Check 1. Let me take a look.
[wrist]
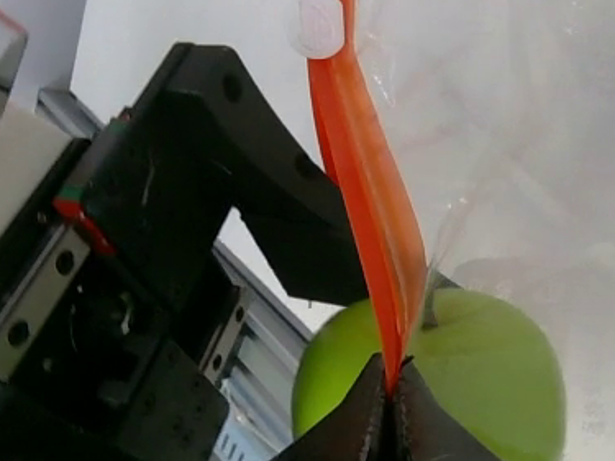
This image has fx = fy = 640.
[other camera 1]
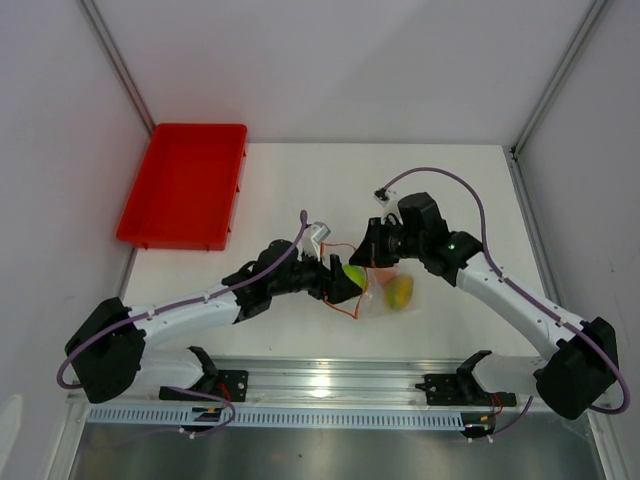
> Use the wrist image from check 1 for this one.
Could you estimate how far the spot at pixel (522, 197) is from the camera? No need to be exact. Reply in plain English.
Measured from the camera, the spot at pixel (522, 197) is 33 cm away.
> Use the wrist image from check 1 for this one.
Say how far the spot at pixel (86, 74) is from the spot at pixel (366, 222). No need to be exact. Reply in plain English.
In the real scene, the spot at pixel (86, 74) and the spot at pixel (366, 222) are separated by 60 cm, point to point.
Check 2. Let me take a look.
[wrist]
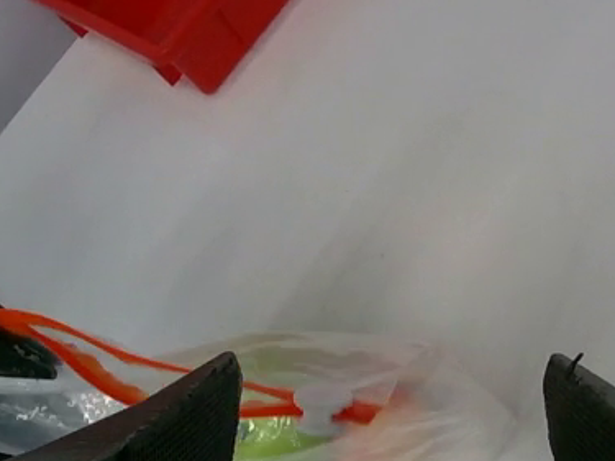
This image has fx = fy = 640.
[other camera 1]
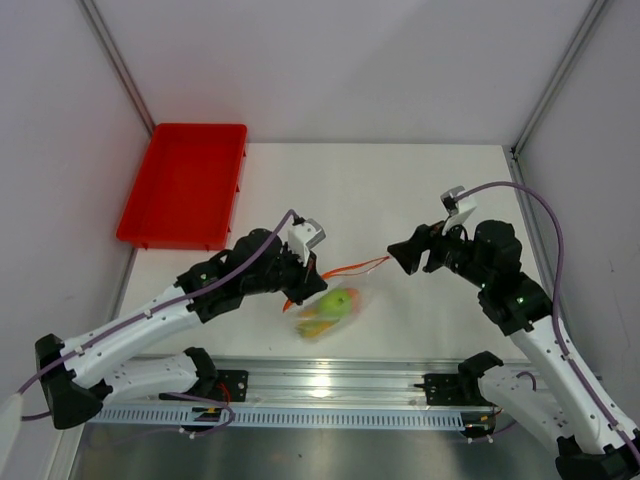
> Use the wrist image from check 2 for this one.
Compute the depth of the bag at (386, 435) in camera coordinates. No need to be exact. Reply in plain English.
From where the picture was taken, the bag at (386, 435) is about 41 cm away.
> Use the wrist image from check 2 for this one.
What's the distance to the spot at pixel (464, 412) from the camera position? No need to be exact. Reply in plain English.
The spot at pixel (464, 412) has a depth from the camera of 39 cm.
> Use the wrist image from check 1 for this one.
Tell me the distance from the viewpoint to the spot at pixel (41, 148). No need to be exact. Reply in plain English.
The spot at pixel (41, 148) lies at roughly 17 cm from the camera.
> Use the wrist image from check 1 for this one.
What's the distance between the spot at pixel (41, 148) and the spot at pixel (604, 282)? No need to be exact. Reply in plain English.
The direct distance between the spot at pixel (41, 148) and the spot at pixel (604, 282) works out to 26 cm.
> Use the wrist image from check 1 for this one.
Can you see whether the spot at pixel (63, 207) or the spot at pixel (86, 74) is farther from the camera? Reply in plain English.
Of the spot at pixel (63, 207) and the spot at pixel (86, 74), the one farther from the camera is the spot at pixel (86, 74).
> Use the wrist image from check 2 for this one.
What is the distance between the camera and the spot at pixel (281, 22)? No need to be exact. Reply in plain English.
The range from the camera to the spot at pixel (281, 22) is 64 cm.
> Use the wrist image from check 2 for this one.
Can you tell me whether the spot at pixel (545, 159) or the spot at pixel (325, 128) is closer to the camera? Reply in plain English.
Checking the spot at pixel (545, 159) against the spot at pixel (325, 128), the one with less depth is the spot at pixel (545, 159).
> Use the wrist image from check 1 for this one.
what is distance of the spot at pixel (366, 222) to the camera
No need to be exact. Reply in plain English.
Measured from the camera, the spot at pixel (366, 222) is 15 cm away.
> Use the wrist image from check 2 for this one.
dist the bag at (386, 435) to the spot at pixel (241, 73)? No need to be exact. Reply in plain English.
The direct distance between the bag at (386, 435) and the spot at pixel (241, 73) works out to 38 cm.
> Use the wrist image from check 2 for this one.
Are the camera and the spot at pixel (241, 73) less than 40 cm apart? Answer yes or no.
No
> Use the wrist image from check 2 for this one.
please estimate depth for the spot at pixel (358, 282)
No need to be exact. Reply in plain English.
Along the camera's viewing axis, the spot at pixel (358, 282) is 47 cm out.
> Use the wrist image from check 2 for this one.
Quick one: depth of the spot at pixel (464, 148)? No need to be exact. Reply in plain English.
Judging by eye, the spot at pixel (464, 148) is 48 cm from the camera.
